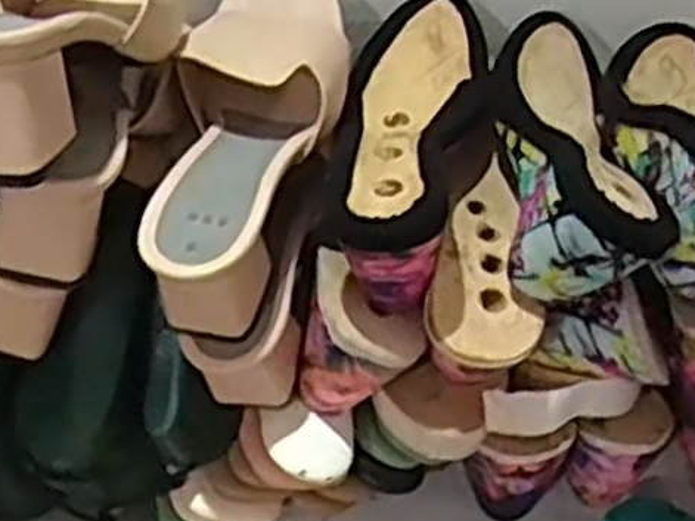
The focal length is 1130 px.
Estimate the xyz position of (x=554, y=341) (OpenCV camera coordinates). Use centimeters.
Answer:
(11.1, 4.4, 60.5)

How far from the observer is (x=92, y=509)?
0.67 m

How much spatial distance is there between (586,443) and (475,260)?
0.13 metres

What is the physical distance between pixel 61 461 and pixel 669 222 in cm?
34.6

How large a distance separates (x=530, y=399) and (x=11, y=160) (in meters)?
0.29

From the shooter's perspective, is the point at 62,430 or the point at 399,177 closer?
the point at 399,177

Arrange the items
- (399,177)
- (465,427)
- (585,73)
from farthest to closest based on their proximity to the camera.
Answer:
(585,73) → (465,427) → (399,177)

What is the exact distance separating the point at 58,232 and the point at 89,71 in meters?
0.13

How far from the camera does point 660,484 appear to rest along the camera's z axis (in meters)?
0.71

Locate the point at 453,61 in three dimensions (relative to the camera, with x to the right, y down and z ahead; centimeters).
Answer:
(6.2, -11.7, 66.1)

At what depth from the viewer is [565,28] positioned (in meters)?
0.68

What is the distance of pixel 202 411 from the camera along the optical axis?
64.0 cm

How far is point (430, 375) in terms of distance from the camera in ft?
2.05

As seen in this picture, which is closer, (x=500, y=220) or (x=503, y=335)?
(x=503, y=335)

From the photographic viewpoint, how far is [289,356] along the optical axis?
614 mm

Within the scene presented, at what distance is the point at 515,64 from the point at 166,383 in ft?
0.89

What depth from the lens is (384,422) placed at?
63.0 cm

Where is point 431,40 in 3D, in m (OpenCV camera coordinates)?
(0.050, -0.131, 0.674)

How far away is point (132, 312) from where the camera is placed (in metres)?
0.59

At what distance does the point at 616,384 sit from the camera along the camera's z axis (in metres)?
0.60

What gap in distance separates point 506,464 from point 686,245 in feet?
0.54

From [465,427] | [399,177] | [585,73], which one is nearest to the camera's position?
[399,177]

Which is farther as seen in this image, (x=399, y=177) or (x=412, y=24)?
(x=412, y=24)
